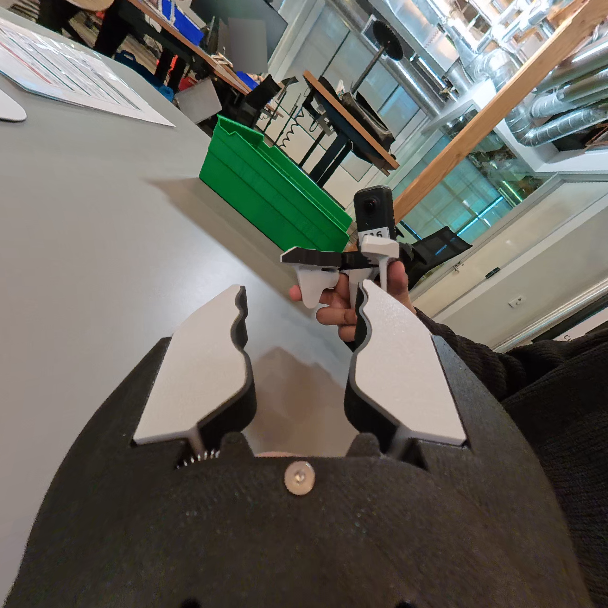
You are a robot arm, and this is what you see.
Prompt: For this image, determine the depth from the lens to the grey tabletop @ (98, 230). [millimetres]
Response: 230 millimetres

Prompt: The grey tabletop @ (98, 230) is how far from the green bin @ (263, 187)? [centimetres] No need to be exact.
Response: 26 centimetres

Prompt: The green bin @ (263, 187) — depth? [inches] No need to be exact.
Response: 17 inches

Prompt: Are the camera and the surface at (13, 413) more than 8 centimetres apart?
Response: yes

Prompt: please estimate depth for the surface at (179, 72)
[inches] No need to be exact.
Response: 101 inches

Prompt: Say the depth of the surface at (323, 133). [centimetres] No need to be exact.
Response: 286 centimetres

